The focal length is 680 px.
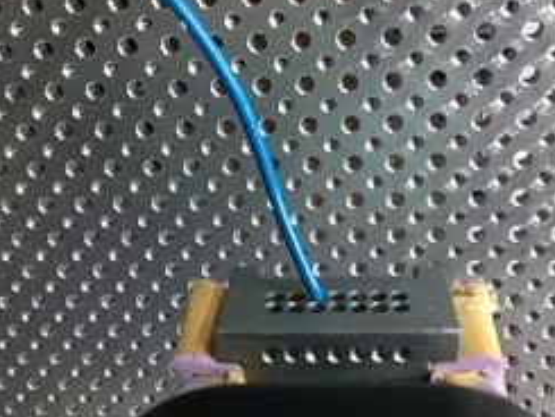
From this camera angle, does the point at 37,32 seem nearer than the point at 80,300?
Yes

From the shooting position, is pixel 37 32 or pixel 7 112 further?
pixel 7 112

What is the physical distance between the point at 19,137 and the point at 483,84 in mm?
225

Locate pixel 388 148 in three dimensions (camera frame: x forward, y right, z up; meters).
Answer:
(0.320, 0.053, 0.029)

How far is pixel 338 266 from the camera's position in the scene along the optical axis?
354mm

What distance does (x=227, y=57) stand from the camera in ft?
1.02

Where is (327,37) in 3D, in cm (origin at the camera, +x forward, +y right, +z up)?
(30.1, 2.2, 7.6)

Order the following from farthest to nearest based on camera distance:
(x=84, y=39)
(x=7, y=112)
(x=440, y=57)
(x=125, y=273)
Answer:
(x=125, y=273), (x=7, y=112), (x=84, y=39), (x=440, y=57)

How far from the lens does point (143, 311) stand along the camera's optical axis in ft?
1.27

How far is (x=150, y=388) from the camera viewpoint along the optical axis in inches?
16.26

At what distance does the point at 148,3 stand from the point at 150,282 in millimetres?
148

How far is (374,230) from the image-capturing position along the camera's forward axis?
1.120ft

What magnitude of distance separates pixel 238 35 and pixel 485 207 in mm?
143

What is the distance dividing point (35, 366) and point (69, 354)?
0.96 inches

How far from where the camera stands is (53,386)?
423 millimetres

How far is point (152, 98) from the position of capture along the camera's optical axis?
0.33 m

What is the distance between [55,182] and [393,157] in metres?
0.17

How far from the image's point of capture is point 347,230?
34.3 centimetres

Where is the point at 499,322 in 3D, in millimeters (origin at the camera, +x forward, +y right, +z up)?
(355, 118, -61)

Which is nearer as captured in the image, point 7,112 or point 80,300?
point 7,112

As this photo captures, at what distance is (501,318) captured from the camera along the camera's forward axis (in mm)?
356

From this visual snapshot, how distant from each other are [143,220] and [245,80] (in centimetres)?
9.7

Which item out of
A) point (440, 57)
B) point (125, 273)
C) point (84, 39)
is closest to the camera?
point (440, 57)
